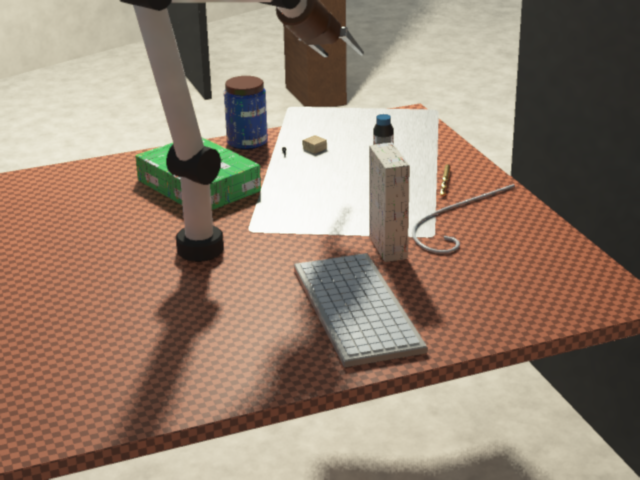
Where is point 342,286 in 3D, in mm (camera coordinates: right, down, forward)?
(36, 75, 1912)

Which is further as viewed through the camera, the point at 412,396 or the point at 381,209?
the point at 412,396

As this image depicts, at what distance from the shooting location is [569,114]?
253.0 centimetres

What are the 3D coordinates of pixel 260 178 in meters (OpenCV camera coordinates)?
(-0.113, -0.117, 2.249)

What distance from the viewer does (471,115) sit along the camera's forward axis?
4.32 m

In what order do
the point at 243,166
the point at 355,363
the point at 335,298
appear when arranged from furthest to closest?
the point at 243,166 > the point at 335,298 > the point at 355,363

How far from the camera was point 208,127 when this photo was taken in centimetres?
426.5

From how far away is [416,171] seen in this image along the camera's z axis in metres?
2.33

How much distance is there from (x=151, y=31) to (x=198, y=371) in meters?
0.52

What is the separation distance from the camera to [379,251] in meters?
2.04

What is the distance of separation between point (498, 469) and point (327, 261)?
837 mm

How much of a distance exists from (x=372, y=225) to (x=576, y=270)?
1.168 ft

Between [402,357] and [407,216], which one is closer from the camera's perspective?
[402,357]

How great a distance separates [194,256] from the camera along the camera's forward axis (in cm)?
201.8

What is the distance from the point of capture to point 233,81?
2407 millimetres

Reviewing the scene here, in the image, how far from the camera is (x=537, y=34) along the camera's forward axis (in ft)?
8.51

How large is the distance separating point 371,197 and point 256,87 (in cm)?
46.4
